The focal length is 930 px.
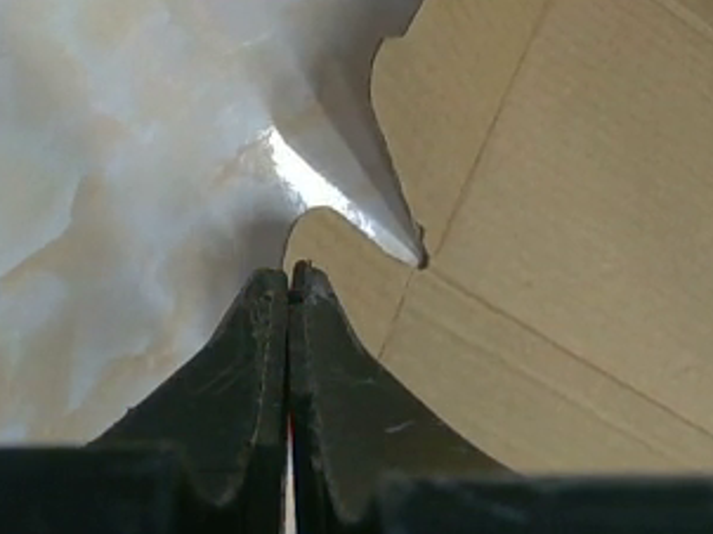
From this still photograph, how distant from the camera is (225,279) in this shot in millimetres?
191

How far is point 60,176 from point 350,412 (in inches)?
4.30

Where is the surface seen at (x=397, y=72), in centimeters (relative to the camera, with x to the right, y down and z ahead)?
(0.8, -4.1, 19.3)

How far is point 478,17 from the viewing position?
202mm

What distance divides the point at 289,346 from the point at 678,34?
0.547ft

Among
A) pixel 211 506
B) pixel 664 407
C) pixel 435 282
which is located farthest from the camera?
pixel 664 407

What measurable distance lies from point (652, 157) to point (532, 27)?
0.045 meters

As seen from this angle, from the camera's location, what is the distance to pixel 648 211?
229 mm

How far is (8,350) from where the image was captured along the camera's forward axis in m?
0.173

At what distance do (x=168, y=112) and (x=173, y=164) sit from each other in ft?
0.035

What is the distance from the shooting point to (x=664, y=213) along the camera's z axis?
0.231 metres

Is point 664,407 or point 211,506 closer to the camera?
point 211,506

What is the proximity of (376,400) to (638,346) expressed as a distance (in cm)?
14.9

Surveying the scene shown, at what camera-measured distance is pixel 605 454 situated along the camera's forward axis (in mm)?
223

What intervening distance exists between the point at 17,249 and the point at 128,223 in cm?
2.2

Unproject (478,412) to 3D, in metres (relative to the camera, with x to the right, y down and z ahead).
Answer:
(0.026, 0.031, 0.210)

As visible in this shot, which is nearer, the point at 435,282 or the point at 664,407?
the point at 435,282

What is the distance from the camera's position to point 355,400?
0.305 feet

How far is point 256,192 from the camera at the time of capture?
193 mm

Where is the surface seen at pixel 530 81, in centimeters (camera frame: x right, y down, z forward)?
(4.0, -4.3, 21.6)

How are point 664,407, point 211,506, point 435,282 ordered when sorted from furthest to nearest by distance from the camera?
point 664,407 → point 435,282 → point 211,506

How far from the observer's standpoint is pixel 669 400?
0.757ft
